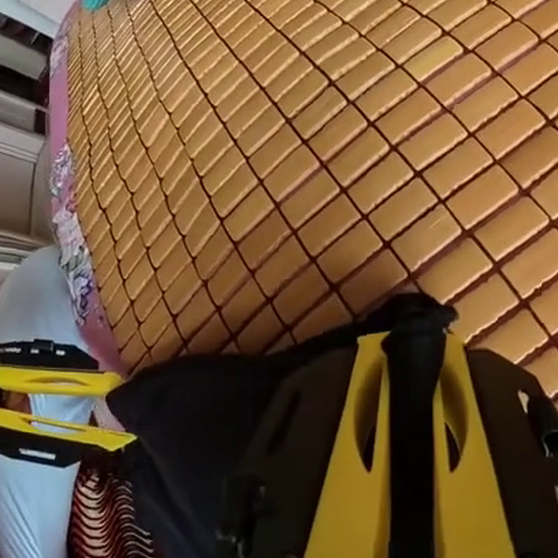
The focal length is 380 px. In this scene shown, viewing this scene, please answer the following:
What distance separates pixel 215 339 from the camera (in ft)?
0.974

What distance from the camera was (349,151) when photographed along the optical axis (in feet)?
0.842

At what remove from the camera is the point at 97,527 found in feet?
1.598

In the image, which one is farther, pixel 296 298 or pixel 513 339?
pixel 296 298

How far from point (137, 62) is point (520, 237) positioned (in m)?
0.513

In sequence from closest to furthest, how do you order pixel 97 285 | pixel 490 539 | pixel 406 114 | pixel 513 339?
pixel 490 539
pixel 513 339
pixel 406 114
pixel 97 285

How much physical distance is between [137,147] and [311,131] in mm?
231

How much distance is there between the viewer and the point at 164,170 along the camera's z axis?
375 millimetres

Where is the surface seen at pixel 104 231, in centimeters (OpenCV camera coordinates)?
(-20.0, -5.6, 43.0)

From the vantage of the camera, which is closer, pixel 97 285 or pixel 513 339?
pixel 513 339

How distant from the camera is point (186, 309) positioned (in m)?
0.321

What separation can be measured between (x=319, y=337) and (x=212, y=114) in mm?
233

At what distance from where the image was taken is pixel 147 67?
45.1 cm

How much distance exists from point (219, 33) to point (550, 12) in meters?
0.312

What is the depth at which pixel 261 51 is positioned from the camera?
0.329 meters

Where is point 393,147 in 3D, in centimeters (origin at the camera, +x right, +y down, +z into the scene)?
(7.0, -8.9, 23.9)

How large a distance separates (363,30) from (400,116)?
97 millimetres

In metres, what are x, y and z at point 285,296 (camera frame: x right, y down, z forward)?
(0.004, 0.011, 0.264)

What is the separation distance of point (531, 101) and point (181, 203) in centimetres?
28.8

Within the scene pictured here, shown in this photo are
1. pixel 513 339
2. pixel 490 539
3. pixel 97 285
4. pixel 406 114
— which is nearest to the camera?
pixel 490 539

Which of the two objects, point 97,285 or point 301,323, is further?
point 97,285

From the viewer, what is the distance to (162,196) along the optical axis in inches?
14.55

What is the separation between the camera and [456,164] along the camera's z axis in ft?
0.700
